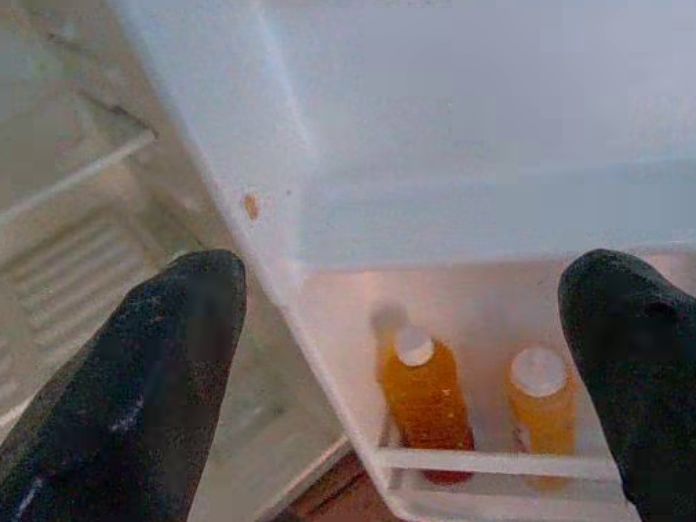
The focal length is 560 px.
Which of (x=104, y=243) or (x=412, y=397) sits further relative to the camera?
(x=104, y=243)

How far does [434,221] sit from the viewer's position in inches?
12.50

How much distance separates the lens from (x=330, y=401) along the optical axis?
1.375ft

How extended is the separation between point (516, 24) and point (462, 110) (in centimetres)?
5.2

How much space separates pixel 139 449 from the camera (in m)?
0.062

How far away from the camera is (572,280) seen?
3.88 inches

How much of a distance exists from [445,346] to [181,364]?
400 mm

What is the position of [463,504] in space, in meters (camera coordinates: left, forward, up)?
(-0.108, 0.522, -0.228)

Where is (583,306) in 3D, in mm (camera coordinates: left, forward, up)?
(-39, 93, -8)

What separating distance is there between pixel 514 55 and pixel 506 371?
0.273 meters

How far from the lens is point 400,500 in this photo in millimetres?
538

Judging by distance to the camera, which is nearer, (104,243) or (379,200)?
(379,200)

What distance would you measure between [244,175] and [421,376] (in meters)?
0.248

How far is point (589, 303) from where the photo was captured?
91mm

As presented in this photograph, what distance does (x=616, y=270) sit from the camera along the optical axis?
0.089m

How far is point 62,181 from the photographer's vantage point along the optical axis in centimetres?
44.1

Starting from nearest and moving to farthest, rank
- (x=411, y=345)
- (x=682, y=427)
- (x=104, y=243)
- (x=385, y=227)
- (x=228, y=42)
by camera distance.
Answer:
(x=682, y=427)
(x=228, y=42)
(x=385, y=227)
(x=411, y=345)
(x=104, y=243)

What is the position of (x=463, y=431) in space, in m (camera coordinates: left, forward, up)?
(-0.104, 0.503, -0.154)

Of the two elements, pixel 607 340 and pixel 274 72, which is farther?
pixel 274 72

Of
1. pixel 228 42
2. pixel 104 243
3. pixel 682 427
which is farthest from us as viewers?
pixel 104 243

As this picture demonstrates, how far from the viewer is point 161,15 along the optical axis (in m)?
0.236

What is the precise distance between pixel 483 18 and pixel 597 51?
0.055m

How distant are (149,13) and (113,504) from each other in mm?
221
